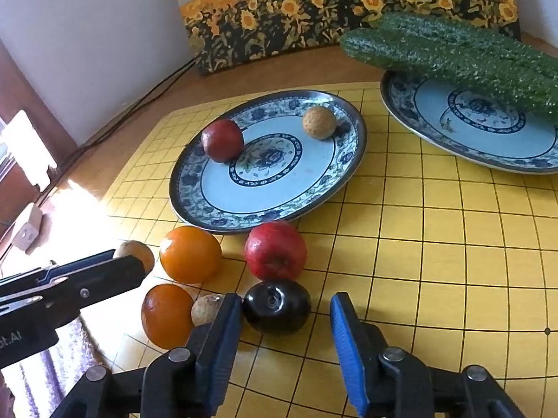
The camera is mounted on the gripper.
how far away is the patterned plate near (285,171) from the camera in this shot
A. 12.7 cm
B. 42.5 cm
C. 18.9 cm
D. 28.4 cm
C. 18.9 cm
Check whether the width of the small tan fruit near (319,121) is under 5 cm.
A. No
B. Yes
B. Yes
